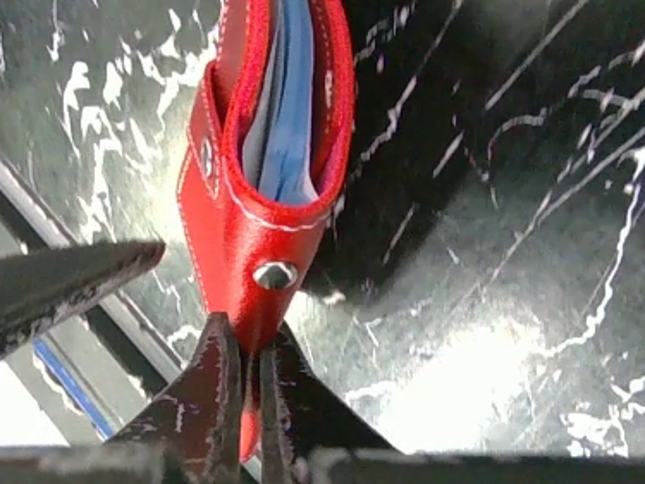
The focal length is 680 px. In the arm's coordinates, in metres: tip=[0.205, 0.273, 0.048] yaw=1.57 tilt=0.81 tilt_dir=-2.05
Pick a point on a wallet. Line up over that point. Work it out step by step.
Wallet: pixel (269, 128)
Spot straight below the gripper: (360, 261)
Offset right in the picture ≈ 0.015 m (measured in the arm's xy plane; from this camera angle, the point appears left of the landing spot)
Offset up in the picture ≈ 0.054 m
Picture right, in the arm's axes = (cos(yaw), sin(yaw)) = (cos(1.57), sin(1.57)) = (0.001, 1.000)
Picture up, in the arm's axes = (-sin(yaw), cos(yaw)) = (-1.000, 0.001)
Move = offset right · picture right + offset up · picture up = 0.015 · (0.001, 1.000) + 0.054 · (-1.000, 0.001) = (-0.054, 0.015) m
New position = tip + move = (0.205, 0.273) + (-0.054, 0.015) = (0.151, 0.288) m
Length of the move = √((-0.054)² + 0.015²) = 0.056 m
Already lined up (within 0.02 m)? 0.056 ≥ 0.02, so no
